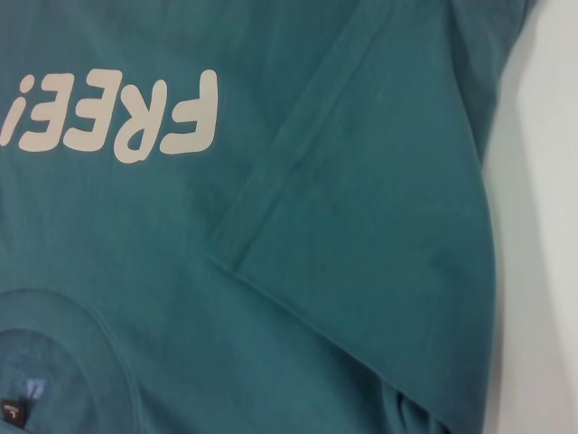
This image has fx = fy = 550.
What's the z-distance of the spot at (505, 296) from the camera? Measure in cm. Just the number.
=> 22.1
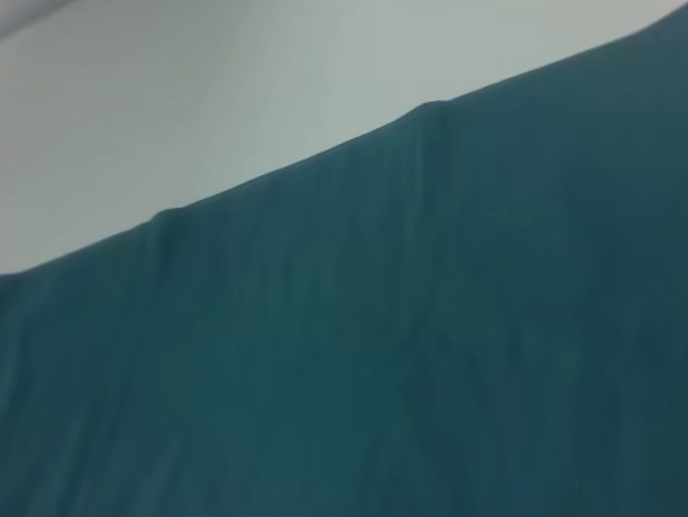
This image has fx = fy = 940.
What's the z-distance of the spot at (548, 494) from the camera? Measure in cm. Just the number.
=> 34.8
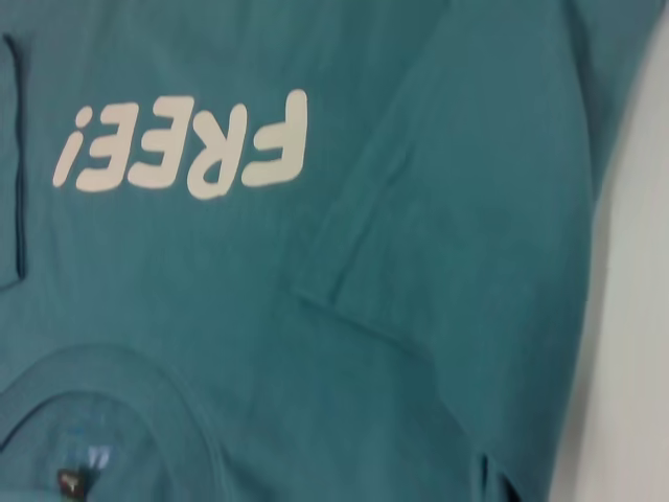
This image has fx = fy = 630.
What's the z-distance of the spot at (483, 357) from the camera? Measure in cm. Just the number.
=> 23.0
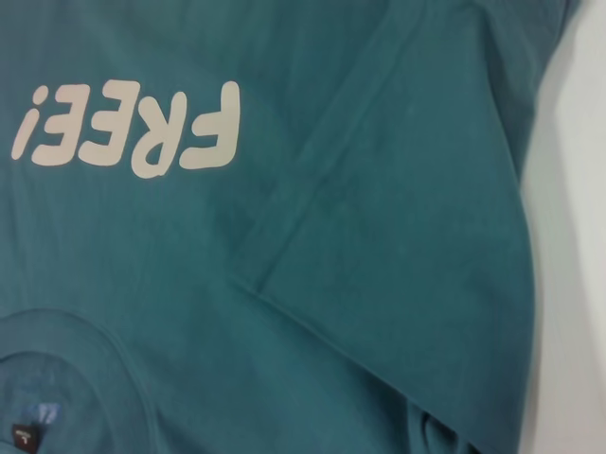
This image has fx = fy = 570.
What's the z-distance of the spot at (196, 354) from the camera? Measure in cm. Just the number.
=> 28.0
